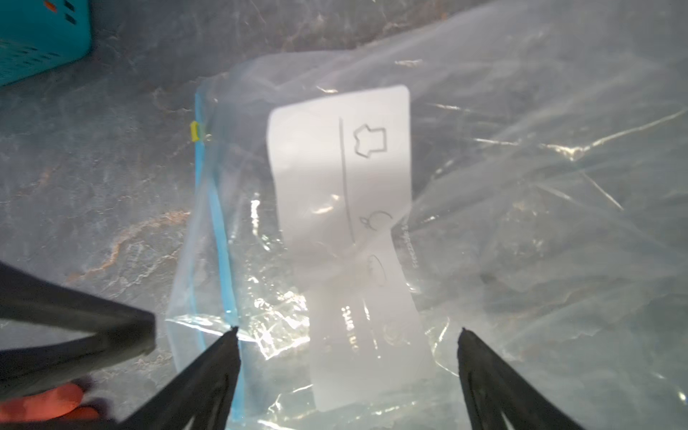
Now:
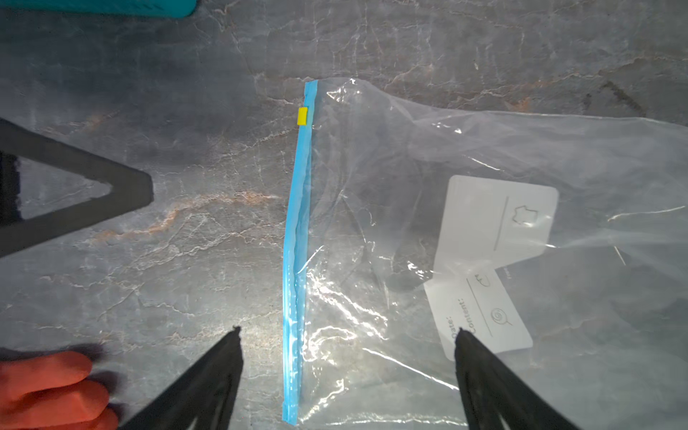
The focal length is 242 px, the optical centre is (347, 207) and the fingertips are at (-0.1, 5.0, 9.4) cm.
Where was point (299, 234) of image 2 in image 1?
[219, 245]
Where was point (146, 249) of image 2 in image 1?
[104, 285]
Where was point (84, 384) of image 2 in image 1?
[79, 410]
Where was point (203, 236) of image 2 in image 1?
[143, 264]
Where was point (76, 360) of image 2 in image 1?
[69, 391]
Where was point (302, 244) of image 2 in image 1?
[225, 255]
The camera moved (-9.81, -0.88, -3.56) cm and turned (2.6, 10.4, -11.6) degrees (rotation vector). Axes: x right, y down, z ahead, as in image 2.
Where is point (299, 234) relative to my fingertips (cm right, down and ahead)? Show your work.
In image 1: (219, 245)
Lens distortion: small
Without the rotation = (219, 245) rotated by (-2.6, -10.4, 11.6) degrees = (148, 227)
Disparity in x = 148 − 299 = -151 px
Pixels from centre = 148 − 347 = -199 px
Depth = (focal length × move right − pixels from centre × move ahead) / disparity = (242 × (-9.81) − (-199) × (-3.56)) / (-151) = (-2374.02 − 708.44) / (-151) = -3082.46 / (-151) = 20.4 cm
Right of the camera = (x − centre x) × depth / focal length = (299 − 347) × 20.4 / 242 = -4.0 cm
Down from the camera = (y − centre y) × depth / focal length = (234 − 207) × 20.4 / 242 = 2.3 cm
From the fingertips = (right, down, depth) − fingertips = (-4.0, 2.3, 20.4) − (-0.1, 5.0, 9.4) = (-3.9, -2.7, 11.0) cm
Between the fingers? no
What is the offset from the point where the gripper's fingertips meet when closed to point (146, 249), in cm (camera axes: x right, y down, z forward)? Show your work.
In image 1: (104, 285)
Lens distortion: small
Without the rotation = (104, 285) rotated by (-2.6, -10.4, 11.6) degrees = (-26, 249)
Disparity in x = -26 − 146 = -172 px
Pixels from centre = -26 − 347 = -373 px
Depth = (focal length × move right − pixels from centre × move ahead) / disparity = (242 × (-9.81) − (-373) × (-3.56)) / (-172) = (-2374.02 − 1327.88) / (-172) = -3701.9 / (-172) = 21.5 cm
Right of the camera ≈ -18.0 cm
Down from the camera ≈ 3.6 cm
From the fingertips = (right, down, depth) − fingertips = (-18.0, 3.6, 21.5) − (-0.1, 5.0, 9.4) = (-17.9, -1.4, 12.1) cm
Between the fingers? no
